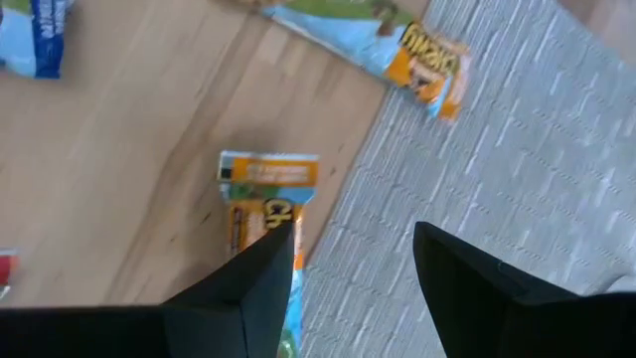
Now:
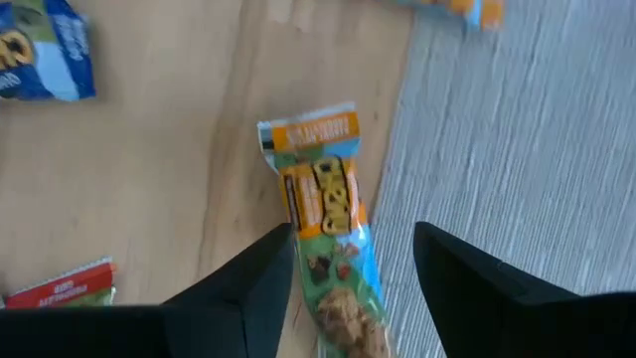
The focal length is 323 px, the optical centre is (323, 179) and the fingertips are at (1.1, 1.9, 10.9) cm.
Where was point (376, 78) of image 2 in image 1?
[342, 136]
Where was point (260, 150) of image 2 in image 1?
[217, 177]
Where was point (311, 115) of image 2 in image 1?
[275, 156]
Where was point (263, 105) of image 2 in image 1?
[231, 135]
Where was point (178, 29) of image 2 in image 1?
[166, 40]
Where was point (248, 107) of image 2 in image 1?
[215, 133]
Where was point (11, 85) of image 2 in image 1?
out of view
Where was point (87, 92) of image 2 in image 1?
[51, 73]
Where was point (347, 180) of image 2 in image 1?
[293, 226]
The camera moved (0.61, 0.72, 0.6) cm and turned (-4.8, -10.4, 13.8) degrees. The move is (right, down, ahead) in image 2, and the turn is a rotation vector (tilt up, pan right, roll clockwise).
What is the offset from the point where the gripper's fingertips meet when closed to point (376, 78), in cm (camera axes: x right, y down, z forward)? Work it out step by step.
Same point in image 1: (342, 136)
Lens distortion: small, but the parallax is too slight for a reliable depth
Depth by eye ≈ 14.5 cm
Right of the camera = (x − centre x) × depth / focal length = (376 − 323) × 14.5 / 323 = 2.4 cm
Down from the camera = (y − centre y) × depth / focal length = (78 − 179) × 14.5 / 323 = -4.5 cm
Offset = (right, down, depth) − fingertips = (2.4, -4.5, 14.5) − (1.1, 1.9, 10.9) = (1.3, -6.4, 3.6) cm
Between the fingers? no
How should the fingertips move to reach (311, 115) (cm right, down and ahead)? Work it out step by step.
Same point in image 1: (275, 156)
Lens distortion: small
Corrected for the turn = (275, 156) rotated by (4.8, 10.4, -13.8) degrees = (326, 134)
Parallax in y = 134 − 115 = 19 px
Pixels from centre = 134 − 179 = -45 px
Depth = (focal length × move down − pixels from centre × move ahead) / parallax = (323 × 0.72 − (-45) × 0.6) / 19 = (232.56 − (-27)) / 19 = 259.56 / 19 = 13.7 cm
Right of the camera = (x − centre x) × depth / focal length = (311 − 323) × 13.7 / 323 = -0.5 cm
Down from the camera = (y − centre y) × depth / focal length = (115 − 179) × 13.7 / 323 = -2.7 cm
Offset = (right, down, depth) − fingertips = (-0.5, -2.7, 13.7) − (1.1, 1.9, 10.9) = (-1.6, -4.6, 2.8) cm
Between the fingers? no
